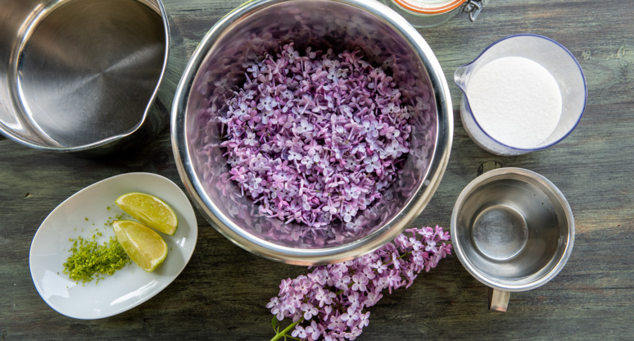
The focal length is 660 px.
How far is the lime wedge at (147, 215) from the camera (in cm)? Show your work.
Edges: (118, 197), (176, 229)
Physical span ≈ 5.7 cm
Apparent span = √((176 - 118)² + (229 - 197)²) = 66 px
Distance = focal length × physical span / apparent span = 660 × 5.7 / 66 = 57.0 cm
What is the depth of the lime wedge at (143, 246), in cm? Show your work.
Edges: (114, 221), (159, 266)
Physical span ≈ 5.4 cm
Apparent span = √((159 - 114)² + (266 - 221)²) = 64 px
Distance = focal length × physical span / apparent span = 660 × 5.4 / 64 = 55.7 cm
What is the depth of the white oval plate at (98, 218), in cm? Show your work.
Edges: (30, 247), (195, 247)
Physical span ≈ 14.5 cm
Apparent span = 195 - 30 = 165 px
Distance = focal length × physical span / apparent span = 660 × 14.5 / 165 = 58.0 cm
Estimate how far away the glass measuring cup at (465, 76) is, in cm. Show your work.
Edges: (453, 81), (586, 81)
Physical span ≈ 11.3 cm
Apparent span = 586 - 453 = 133 px
Distance = focal length × physical span / apparent span = 660 × 11.3 / 133 = 56.1 cm
